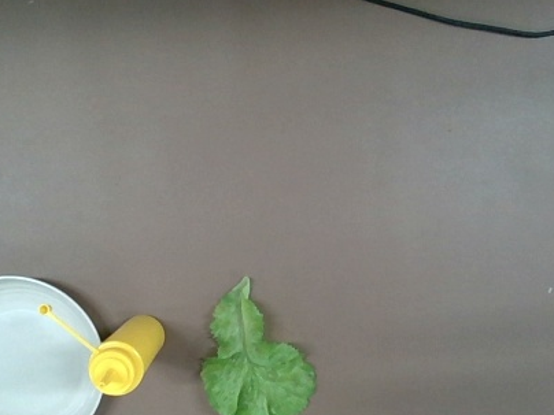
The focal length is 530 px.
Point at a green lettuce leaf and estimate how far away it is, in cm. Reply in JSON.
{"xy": [261, 381], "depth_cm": 57.7}
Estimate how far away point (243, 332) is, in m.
0.57
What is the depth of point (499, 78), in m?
0.56
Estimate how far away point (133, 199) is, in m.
0.57
